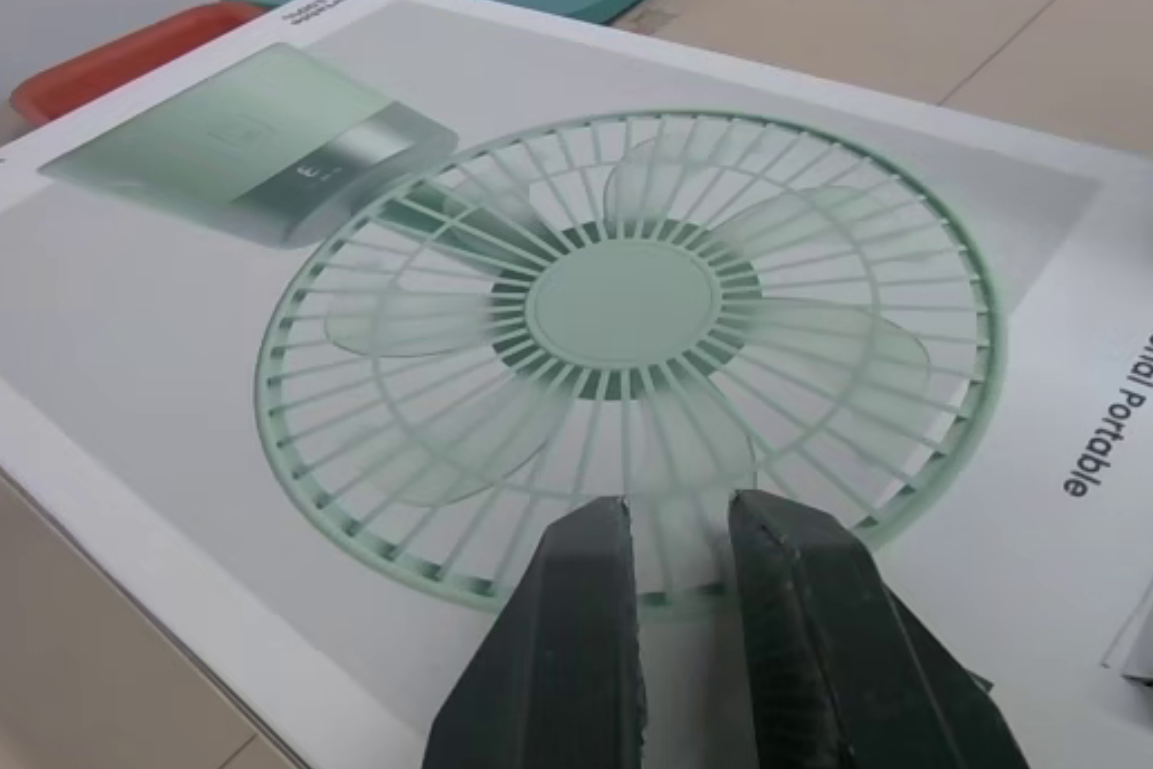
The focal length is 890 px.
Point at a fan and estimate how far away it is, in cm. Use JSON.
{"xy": [660, 309], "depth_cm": 13.0}
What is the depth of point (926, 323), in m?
0.122
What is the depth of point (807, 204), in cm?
14.1
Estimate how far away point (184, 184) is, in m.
0.165
